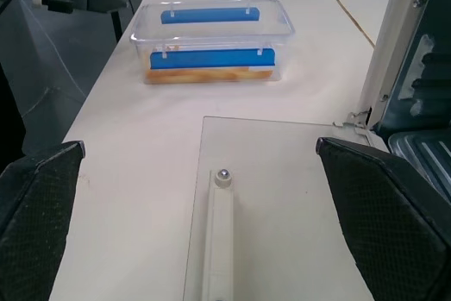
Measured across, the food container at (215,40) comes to 18cm.
